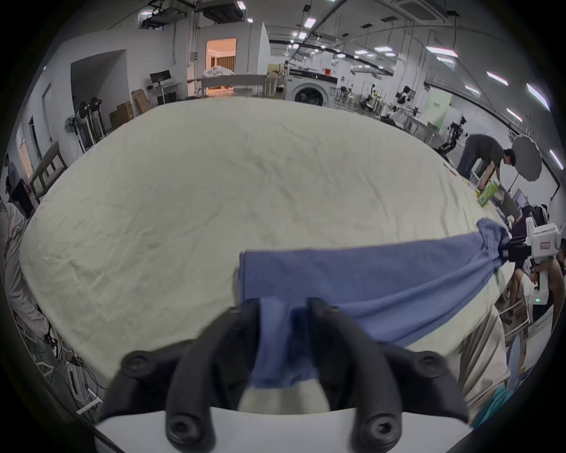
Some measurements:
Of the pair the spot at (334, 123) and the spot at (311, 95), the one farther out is the spot at (311, 95).
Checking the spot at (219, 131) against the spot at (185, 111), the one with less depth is the spot at (219, 131).
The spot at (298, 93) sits 61.5 in from the camera.
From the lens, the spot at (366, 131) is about 21.6 in away.
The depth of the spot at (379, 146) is 17.4 in.
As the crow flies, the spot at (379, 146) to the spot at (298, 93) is 68.1 in.
